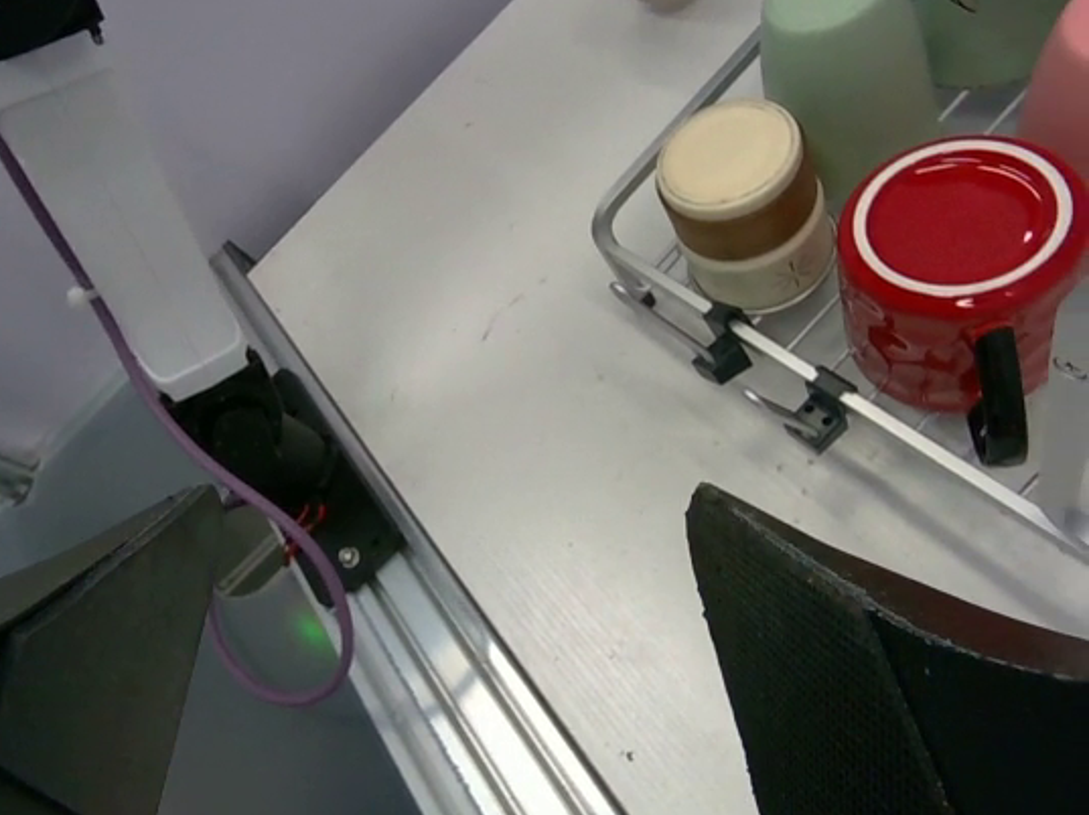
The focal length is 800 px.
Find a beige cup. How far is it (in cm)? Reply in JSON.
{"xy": [739, 189], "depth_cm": 34.4}
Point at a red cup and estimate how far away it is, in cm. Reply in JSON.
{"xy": [964, 234], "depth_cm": 29.0}
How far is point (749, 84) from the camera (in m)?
0.535
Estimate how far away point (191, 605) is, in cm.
13.1
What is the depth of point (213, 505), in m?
0.145
